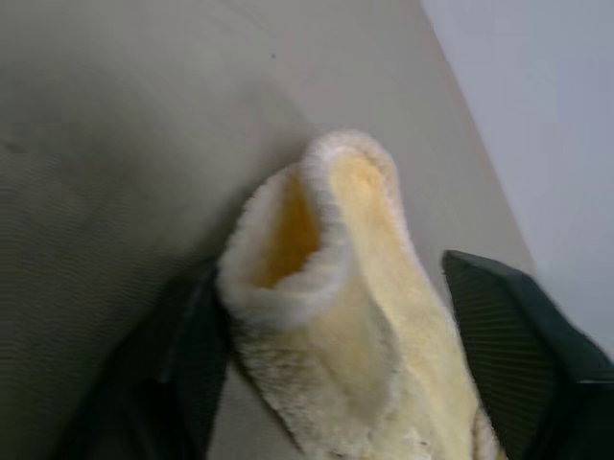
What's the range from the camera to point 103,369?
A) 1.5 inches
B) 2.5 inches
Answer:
B) 2.5 inches
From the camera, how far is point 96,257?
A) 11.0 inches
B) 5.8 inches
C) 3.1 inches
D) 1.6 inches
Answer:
C) 3.1 inches
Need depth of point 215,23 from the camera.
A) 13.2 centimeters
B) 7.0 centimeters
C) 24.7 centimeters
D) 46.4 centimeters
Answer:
A) 13.2 centimeters
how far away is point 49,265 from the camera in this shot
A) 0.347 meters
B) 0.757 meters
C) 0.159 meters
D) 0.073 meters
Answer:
D) 0.073 meters
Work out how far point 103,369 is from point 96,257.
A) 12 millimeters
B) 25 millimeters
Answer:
B) 25 millimeters
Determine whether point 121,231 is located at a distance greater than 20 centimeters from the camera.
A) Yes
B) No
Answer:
B) No
